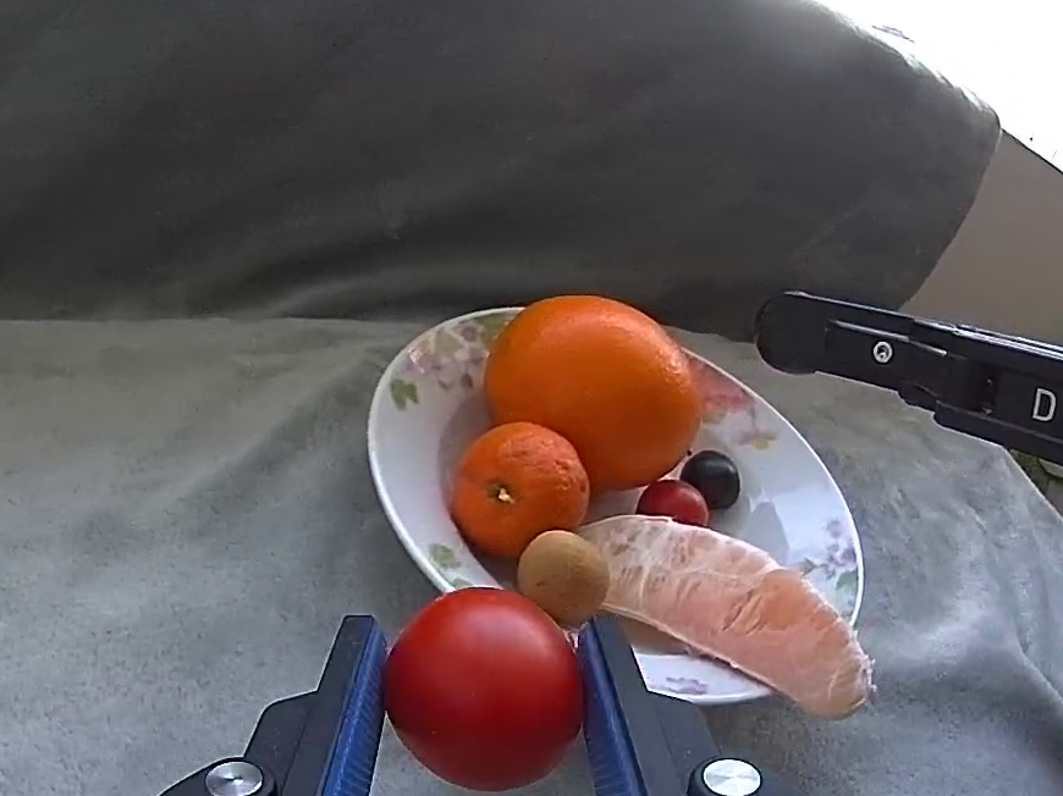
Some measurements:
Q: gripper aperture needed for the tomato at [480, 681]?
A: 3.1cm
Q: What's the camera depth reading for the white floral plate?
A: 25.2cm
